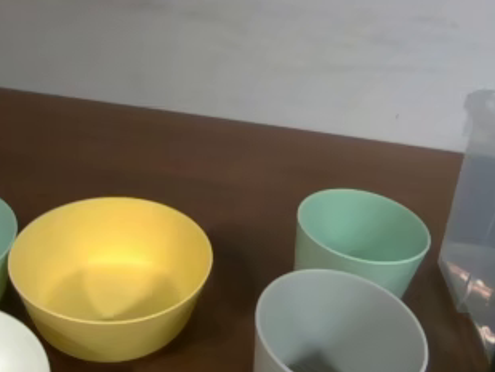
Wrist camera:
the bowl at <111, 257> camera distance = 36.9 cm
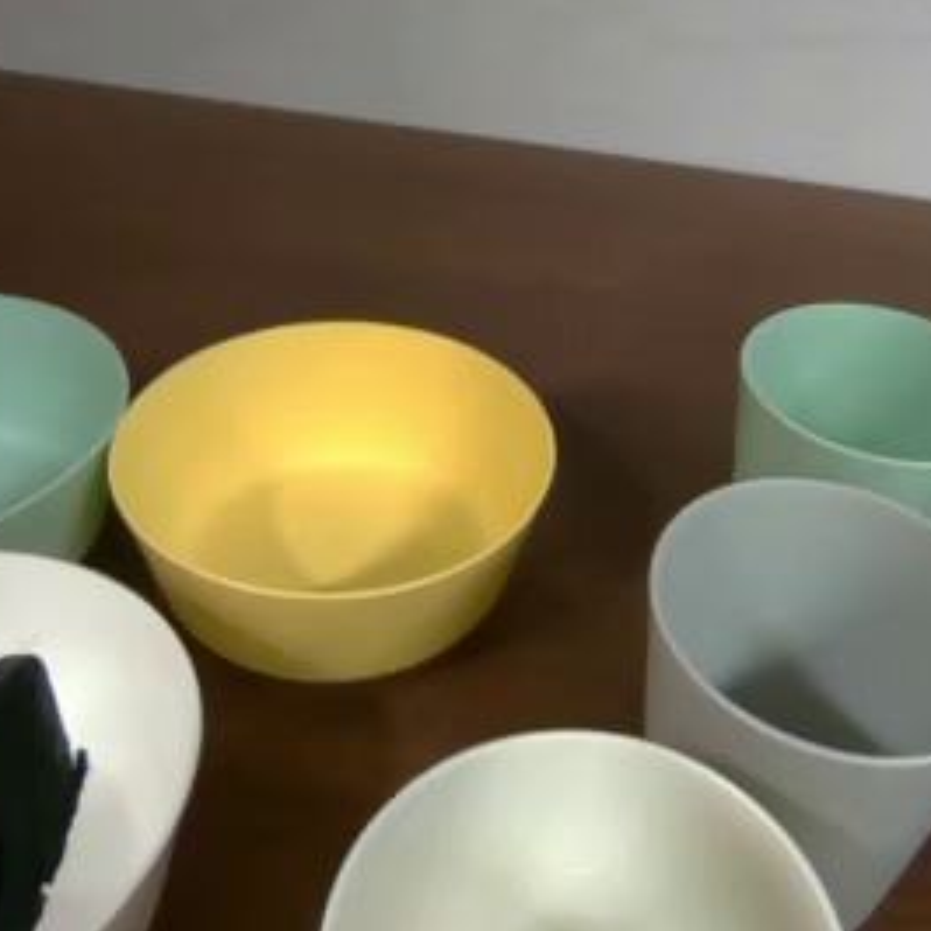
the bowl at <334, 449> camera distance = 36.9 cm
